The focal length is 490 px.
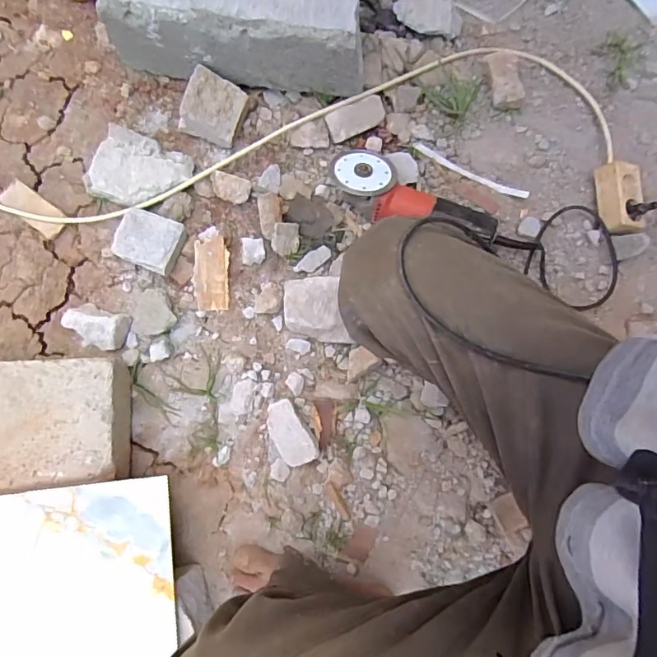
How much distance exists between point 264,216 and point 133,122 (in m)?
0.305

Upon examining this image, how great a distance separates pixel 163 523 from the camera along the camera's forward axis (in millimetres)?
640

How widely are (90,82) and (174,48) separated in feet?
0.623

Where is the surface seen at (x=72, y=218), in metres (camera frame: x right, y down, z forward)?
(-0.433, -0.186, 0.777)

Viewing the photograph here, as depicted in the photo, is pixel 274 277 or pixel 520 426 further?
pixel 274 277

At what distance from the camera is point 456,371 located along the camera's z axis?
49.2 centimetres

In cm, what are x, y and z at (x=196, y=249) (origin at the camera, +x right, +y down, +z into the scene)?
(-22.3, -13.3, 79.2)

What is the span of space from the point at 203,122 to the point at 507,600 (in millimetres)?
756

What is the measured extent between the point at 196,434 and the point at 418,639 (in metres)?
0.497

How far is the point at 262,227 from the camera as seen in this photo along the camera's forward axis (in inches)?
31.79

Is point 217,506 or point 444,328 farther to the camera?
point 217,506

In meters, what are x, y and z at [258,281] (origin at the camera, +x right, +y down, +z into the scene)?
(-0.124, -0.084, 0.835)

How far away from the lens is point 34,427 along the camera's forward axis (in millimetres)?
650

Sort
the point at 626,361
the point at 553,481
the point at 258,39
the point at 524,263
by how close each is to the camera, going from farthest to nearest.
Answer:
the point at 524,263, the point at 258,39, the point at 553,481, the point at 626,361

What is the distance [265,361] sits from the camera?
81.0 centimetres

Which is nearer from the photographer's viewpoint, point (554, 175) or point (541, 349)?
point (541, 349)

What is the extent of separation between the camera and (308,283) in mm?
773

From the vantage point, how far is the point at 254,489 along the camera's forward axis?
77.0 cm

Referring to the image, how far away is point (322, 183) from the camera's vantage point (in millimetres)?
844

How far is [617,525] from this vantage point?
0.260 m

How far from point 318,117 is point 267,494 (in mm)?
629

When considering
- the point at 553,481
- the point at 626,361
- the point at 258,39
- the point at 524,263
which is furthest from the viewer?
the point at 524,263

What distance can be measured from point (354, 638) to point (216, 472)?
0.470 metres
